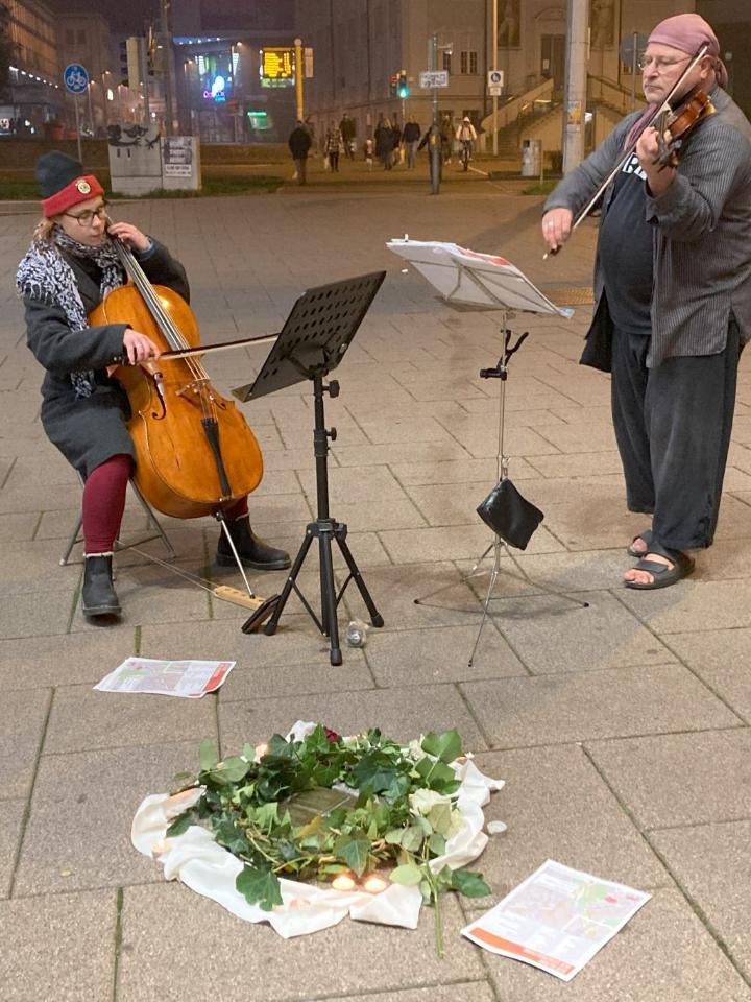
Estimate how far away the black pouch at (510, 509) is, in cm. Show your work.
Edge pixels: (487, 495), (530, 539)
True span ≈ 20.3 cm
Span in pixels = √((530 − 487)² + (539 − 495)²) = 62 px
Focal length ≈ 1200 px
Depth = focal length × true span ÷ span in pixels = 1200 × 20.3 ÷ 62 = 392.9 cm
